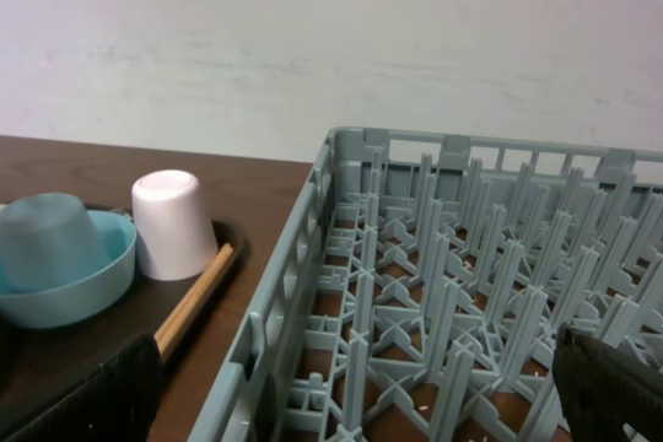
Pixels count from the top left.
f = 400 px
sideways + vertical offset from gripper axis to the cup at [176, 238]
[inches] 6 inches left, 3 inches down
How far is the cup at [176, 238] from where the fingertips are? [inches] 11 inches
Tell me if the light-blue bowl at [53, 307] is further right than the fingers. no
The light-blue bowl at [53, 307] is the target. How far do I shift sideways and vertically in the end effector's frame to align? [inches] 8 inches left, 4 inches down
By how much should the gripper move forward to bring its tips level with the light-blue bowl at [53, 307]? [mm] 161 millimetres
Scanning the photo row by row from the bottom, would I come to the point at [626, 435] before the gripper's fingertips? yes
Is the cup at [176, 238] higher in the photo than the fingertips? yes
